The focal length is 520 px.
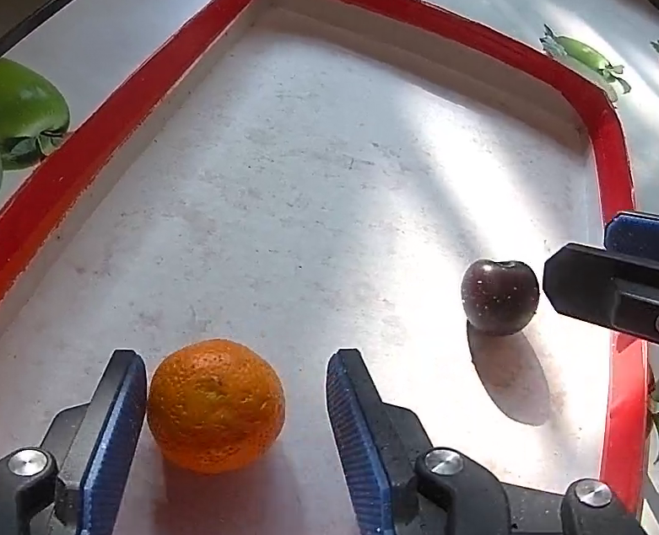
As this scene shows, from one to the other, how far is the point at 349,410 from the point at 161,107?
15.1 centimetres

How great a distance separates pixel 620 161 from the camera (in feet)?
0.727

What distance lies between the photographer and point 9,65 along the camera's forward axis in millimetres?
175

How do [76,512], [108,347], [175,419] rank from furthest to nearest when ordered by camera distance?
[108,347] → [175,419] → [76,512]

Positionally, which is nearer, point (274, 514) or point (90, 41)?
point (274, 514)

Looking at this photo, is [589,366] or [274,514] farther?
[589,366]

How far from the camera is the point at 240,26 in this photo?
0.241 metres

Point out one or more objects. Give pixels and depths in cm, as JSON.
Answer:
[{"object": "plum", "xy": [499, 296], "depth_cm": 16.9}, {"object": "red-rimmed tray", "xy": [8, 249], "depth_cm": 13.4}, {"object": "orange", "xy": [215, 405], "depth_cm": 11.7}]

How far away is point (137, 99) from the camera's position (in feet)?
0.580

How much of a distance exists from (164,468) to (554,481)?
0.127m

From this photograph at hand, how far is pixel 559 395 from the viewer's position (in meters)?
0.175

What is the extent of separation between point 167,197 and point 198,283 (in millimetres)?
38

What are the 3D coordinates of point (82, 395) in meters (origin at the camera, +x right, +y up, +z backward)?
(-0.071, -0.039, -0.137)

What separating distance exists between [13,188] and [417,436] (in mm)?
164

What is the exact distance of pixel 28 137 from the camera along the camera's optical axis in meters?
0.175

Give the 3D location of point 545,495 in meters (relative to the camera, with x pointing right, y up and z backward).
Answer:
(0.040, -0.041, -0.082)

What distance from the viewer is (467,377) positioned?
0.171 meters

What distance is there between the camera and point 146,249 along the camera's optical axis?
16.8 centimetres
